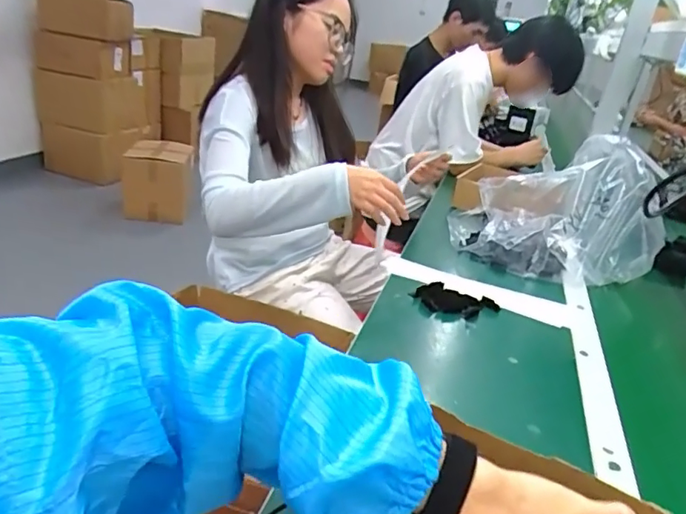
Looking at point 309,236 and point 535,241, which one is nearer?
point 535,241

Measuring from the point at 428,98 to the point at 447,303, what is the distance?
832 mm

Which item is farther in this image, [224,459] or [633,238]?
[633,238]

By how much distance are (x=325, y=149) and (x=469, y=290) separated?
494mm

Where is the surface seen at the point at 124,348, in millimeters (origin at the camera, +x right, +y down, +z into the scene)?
(-110, 46, 265)

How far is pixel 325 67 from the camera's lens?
3.637 feet

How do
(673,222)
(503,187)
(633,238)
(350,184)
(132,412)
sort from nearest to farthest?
1. (132,412)
2. (350,184)
3. (633,238)
4. (503,187)
5. (673,222)

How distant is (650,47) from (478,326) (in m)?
0.664

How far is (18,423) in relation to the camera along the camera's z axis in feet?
0.777

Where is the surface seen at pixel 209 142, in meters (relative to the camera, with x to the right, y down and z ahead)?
(-0.255, -0.218, 1.009)

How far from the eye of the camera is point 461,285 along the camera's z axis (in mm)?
882

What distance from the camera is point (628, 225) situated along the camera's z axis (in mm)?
965

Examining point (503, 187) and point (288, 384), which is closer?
point (288, 384)

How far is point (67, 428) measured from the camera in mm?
241

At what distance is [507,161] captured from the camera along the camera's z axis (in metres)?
1.576

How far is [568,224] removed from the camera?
1.006 m

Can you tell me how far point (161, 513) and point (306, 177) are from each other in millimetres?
619

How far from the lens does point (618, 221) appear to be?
3.173ft

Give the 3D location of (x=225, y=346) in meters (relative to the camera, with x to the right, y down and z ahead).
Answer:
(-0.069, 0.053, 0.312)

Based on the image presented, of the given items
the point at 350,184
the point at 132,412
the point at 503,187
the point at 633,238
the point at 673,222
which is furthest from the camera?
the point at 673,222

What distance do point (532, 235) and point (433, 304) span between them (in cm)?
30.3

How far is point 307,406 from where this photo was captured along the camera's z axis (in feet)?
1.000

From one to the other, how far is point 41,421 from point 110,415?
3.0 cm
